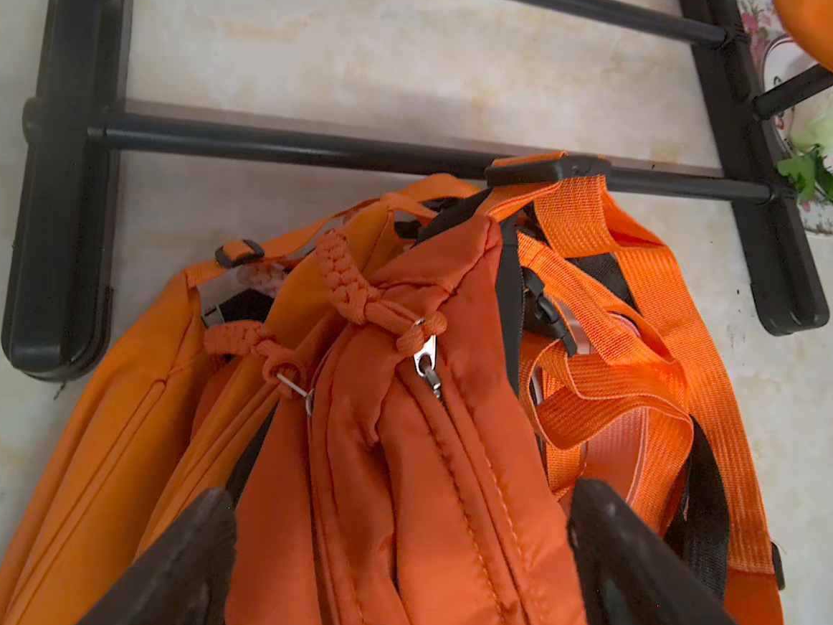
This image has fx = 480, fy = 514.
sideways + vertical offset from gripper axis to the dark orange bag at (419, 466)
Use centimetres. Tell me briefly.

Go 0.7 centimetres to the right and 3.2 centimetres down.

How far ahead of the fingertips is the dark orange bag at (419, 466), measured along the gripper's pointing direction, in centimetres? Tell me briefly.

About 3.8 centimetres.

